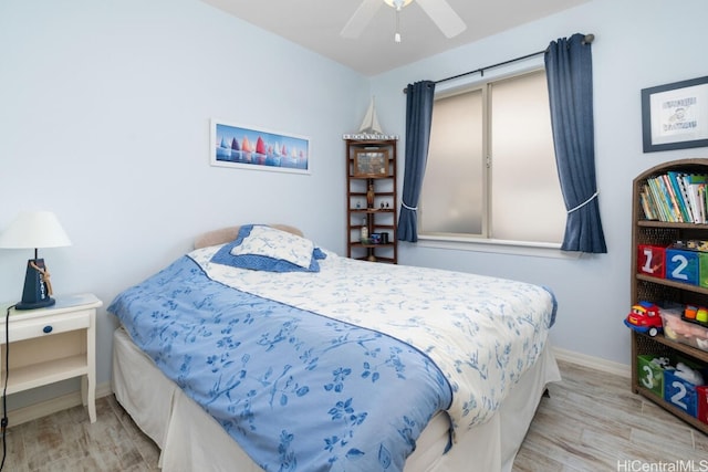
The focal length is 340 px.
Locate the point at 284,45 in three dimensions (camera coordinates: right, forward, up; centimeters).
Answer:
(-63, 309, 174)

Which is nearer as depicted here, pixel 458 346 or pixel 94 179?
pixel 458 346

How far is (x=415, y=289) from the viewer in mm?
1806

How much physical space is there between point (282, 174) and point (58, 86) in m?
1.59

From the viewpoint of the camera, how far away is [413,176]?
11.5 ft

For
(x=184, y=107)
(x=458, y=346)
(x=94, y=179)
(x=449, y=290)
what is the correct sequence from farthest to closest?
(x=184, y=107) > (x=94, y=179) > (x=449, y=290) > (x=458, y=346)

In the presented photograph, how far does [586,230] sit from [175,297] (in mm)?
2783

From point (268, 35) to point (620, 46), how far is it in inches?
107

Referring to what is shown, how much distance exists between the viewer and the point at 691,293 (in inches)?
86.7

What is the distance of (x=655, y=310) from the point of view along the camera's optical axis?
2.04 m

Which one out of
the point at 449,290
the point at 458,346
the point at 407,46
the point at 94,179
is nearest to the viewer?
the point at 458,346

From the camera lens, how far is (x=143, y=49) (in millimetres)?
2258

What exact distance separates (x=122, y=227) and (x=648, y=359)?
3.42m

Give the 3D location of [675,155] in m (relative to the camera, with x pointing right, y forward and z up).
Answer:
(2.08, 2.20, 0.52)

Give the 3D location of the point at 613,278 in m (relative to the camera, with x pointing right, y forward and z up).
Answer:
(1.90, 2.48, -0.31)

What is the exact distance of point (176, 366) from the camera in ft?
4.58

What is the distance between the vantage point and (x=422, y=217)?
3.69m

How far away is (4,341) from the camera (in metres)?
1.57

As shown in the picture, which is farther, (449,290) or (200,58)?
(200,58)

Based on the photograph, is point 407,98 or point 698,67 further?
point 407,98

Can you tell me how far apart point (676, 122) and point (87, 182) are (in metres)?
3.70

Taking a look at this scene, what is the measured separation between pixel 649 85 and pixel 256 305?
2.88 metres

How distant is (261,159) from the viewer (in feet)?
9.64
